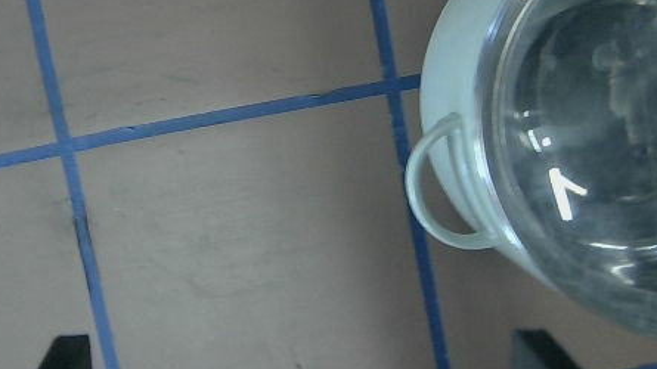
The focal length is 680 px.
you're the gripper. is the lid less than 30 inches from your fingertips? Reply YES or NO. -> YES
